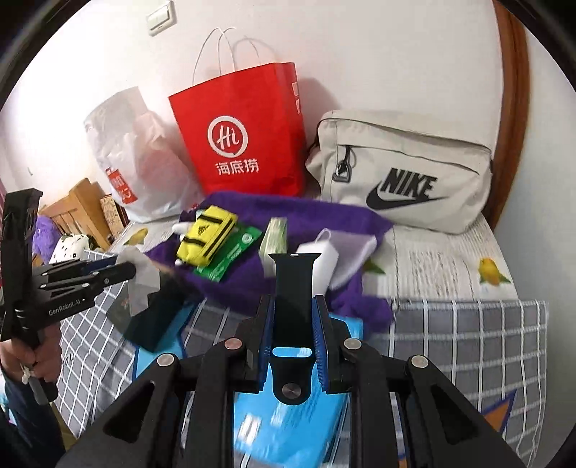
<question>Which sits in front relative to the camera, the towel at (324,216) or the blue tissue pack at (284,418)?</question>
<answer>blue tissue pack</answer>
<question>Work out how far the point at (239,125) is from the camera's viewpoint. Answer in mm. No need to be exact. Leave out the unit.</question>
<answer>339</answer>
<question>Which one is farther, camera-wise: the black watch strap at (293,288) or the point at (117,319)?</question>
<answer>point at (117,319)</answer>
<question>Which has the lower depth value, the point at (208,94) or the point at (157,88)?</question>
<answer>point at (208,94)</answer>
<question>What's the z-distance of the point at (324,430) from the camera, in mm? No need to be exact. Leave out the unit.</question>
<answer>129</answer>
<question>Distance from camera: which is greater, the point at (244,110) or the point at (318,411)?</question>
<answer>point at (244,110)</answer>
<question>What is the direct line distance between the black watch strap at (293,288) and the point at (244,110), in mm? No need to be exact. Leave out the unit.</question>
<answer>327</answer>
